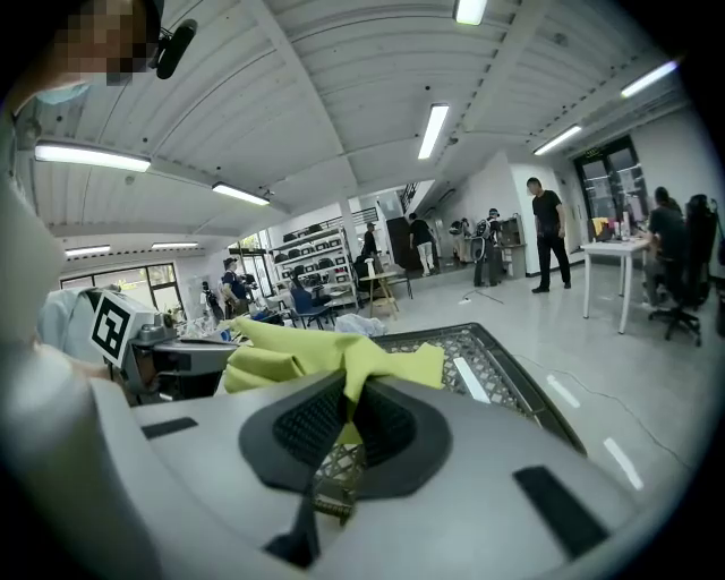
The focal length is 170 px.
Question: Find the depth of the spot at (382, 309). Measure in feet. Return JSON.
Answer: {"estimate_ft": 10.5}

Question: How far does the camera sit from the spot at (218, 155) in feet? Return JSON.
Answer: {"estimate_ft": 5.1}

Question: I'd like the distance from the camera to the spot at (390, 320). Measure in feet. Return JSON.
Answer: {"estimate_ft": 8.7}

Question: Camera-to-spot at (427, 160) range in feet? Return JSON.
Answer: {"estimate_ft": 9.7}

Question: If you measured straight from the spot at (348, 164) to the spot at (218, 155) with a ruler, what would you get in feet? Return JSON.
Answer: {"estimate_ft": 6.6}

